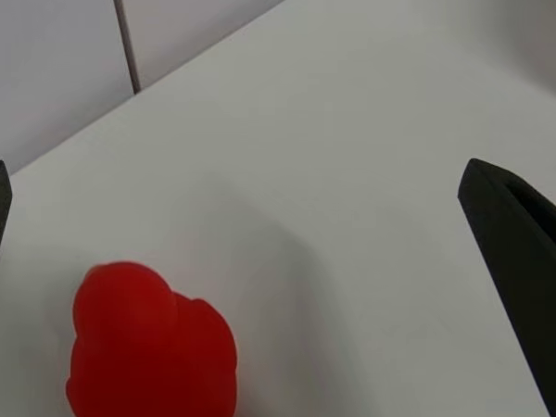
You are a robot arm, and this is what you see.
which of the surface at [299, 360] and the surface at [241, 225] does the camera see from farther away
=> the surface at [241, 225]
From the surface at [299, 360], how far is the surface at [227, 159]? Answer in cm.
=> 8.6 cm
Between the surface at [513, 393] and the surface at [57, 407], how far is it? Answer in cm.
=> 13.1 cm
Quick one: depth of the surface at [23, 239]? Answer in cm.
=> 20.8 cm
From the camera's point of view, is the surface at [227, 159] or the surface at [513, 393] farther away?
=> the surface at [227, 159]
